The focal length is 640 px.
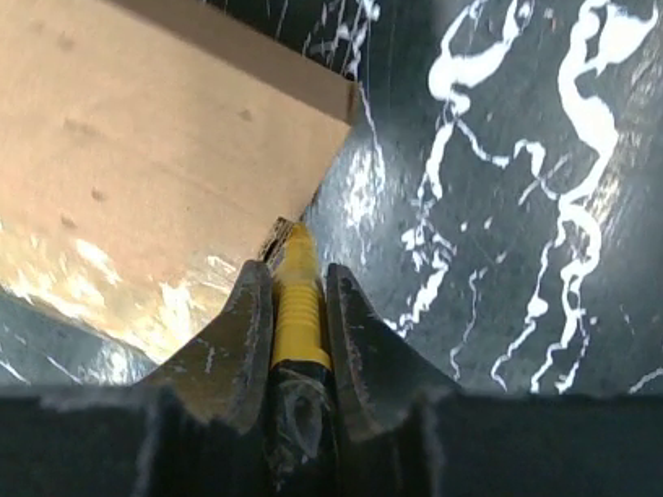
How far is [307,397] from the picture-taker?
9.5 centimetres

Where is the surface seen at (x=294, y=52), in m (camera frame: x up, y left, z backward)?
(0.060, 0.011, -0.190)

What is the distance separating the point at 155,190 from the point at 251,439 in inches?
4.77

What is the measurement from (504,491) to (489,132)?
187 millimetres

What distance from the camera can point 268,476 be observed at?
8.5 centimetres

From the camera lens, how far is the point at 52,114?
0.530ft

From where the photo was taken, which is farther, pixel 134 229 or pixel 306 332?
pixel 134 229

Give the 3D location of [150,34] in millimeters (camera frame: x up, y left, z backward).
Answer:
(54, 46, -155)

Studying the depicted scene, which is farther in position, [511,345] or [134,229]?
[511,345]

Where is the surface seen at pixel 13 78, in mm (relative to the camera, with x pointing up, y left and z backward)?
(43, 80, -155)

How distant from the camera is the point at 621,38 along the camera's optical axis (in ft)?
0.628

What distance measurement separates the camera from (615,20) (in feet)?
0.620

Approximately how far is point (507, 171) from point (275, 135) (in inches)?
3.33

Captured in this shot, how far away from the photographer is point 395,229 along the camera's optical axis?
22.6 cm

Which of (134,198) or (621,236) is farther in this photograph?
(621,236)

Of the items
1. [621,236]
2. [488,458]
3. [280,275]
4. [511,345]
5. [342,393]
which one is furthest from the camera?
[511,345]

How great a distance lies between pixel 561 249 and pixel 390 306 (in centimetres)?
6.4

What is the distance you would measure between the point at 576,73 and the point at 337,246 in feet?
0.320

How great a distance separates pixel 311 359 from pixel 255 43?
112 millimetres

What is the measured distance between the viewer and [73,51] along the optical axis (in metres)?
0.154

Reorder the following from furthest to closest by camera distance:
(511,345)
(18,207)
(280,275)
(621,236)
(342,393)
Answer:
(511,345) → (621,236) → (18,207) → (280,275) → (342,393)

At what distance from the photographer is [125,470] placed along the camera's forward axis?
3.5cm

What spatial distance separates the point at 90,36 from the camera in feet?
0.502
